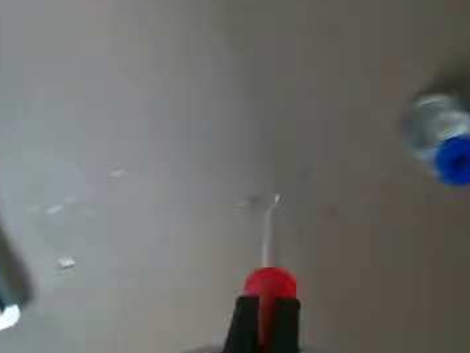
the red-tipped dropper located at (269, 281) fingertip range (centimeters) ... 1.3
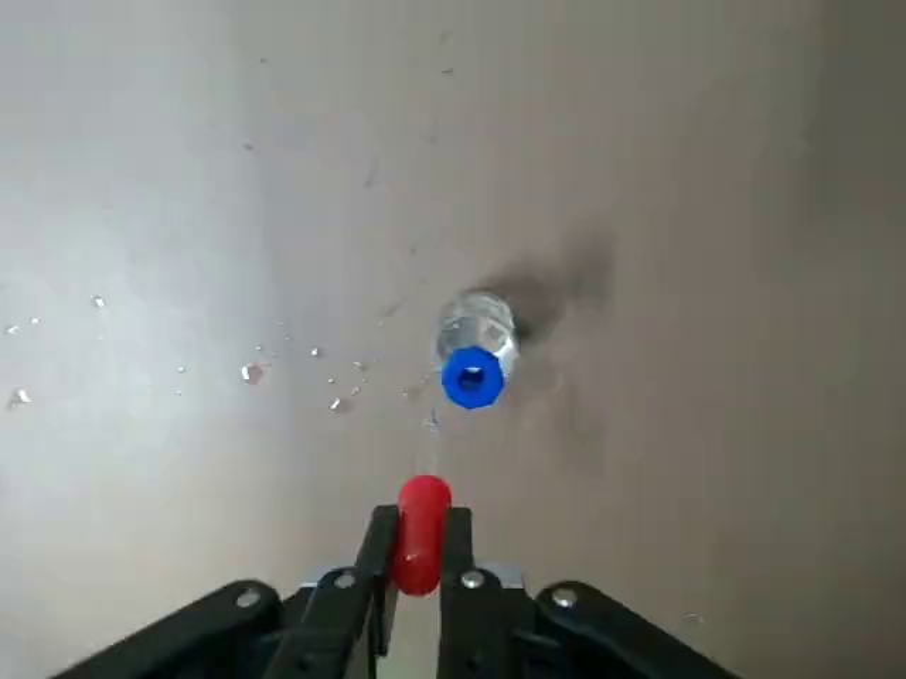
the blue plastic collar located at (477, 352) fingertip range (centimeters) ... 16.2
